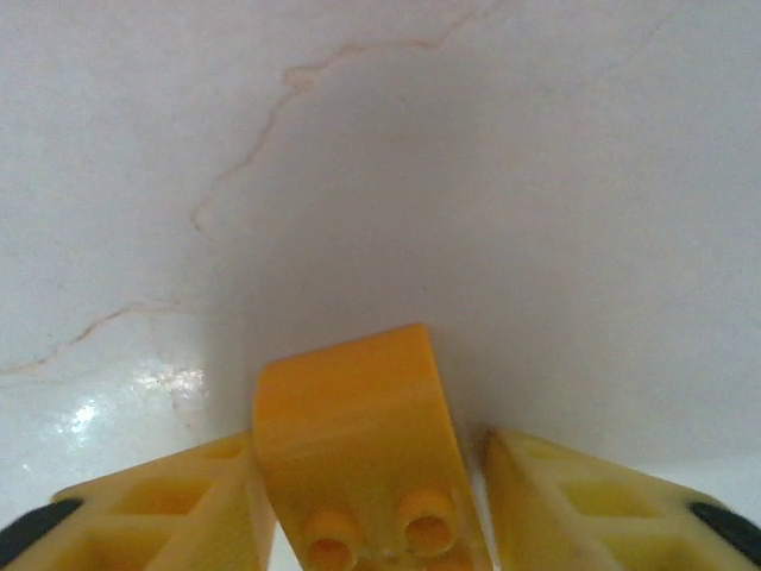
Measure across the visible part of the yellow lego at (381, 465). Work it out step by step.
Actual span ≈ 3.3 cm
Endpoints: (269, 497), (458, 445)
Span in pixels = √((458 - 269)² + (497 - 445)²) = 196 px
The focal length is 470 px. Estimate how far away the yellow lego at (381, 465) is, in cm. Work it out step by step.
Distance from the camera = focal length · actual span / span in pixels = 470 · 3.3 / 196 = 7.9 cm
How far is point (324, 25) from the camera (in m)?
0.068
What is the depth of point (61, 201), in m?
0.077
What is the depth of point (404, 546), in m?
0.080
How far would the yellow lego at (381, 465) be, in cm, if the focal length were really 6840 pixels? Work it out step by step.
Distance from the camera = focal length · actual span / span in pixels = 6840 · 3.3 / 196 = 115.2 cm
